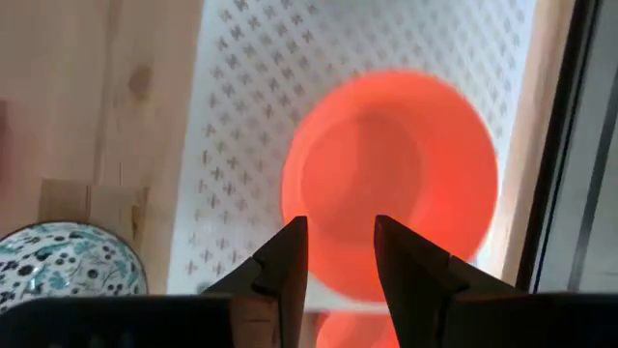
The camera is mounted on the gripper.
How far to the side of the end effector does the speckled bowl seen at (65,259) lie? Tell me briefly. -> Just about 0.233 metres to the left.
Looking through the gripper camera, what's the vertical distance between the gripper's aim line and the speckled bowl seen at (65,259)? Tell me briefly. -> Shift 0.111 metres down to line up.
